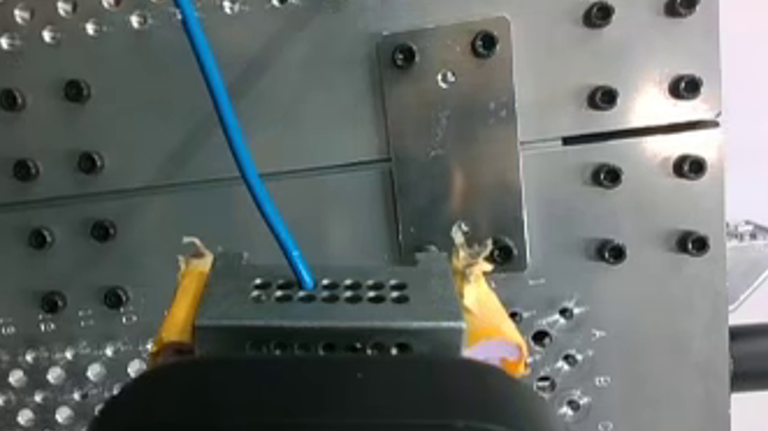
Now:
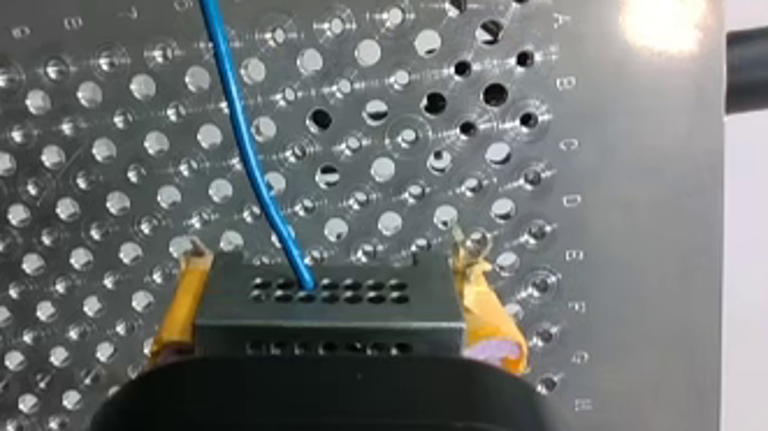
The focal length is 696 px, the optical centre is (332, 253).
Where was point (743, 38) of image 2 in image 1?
[749, 334]
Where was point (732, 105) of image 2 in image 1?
[741, 386]
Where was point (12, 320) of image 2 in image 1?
out of view
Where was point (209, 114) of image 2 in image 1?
hidden
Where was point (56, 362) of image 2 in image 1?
out of view
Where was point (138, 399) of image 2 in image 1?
on the gripper
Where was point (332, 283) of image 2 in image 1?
on the gripper
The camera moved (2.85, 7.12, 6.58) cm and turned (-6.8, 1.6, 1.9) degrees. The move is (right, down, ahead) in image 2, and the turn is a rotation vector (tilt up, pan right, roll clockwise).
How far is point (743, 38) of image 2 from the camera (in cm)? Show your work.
In image 1: (749, 334)
Lens distortion: small
Corrected for the turn = (749, 334) rotated by (6.8, -1.6, -1.9) degrees = (722, 237)
Shift in y = 237 - 38 = 199 px
Pixels from centre = 237 - 253 = -16 px
Depth = (focal length × move down - pixels from centre × move ahead) / shift = (696 × 7.12 - (-16) × 6.58) / 199 = (4955.52 - (-105.28)) / 199 = 5060.8 / 199 = 25.4 cm
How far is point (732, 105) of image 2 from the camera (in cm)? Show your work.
In image 1: (741, 386)
Lens distortion: small
Corrected for the turn = (741, 386) rotated by (6.8, -1.6, -1.9) degrees = (712, 288)
Shift in y = 288 - 105 = 183 px
Pixels from centre = 288 - 253 = 35 px
Depth = (focal length × move down - pixels from centre × move ahead) / shift = (696 × 7.12 - 35 × 6.58) / 183 = (4955.52 - 230.3) / 183 = 4725.22 / 183 = 25.8 cm
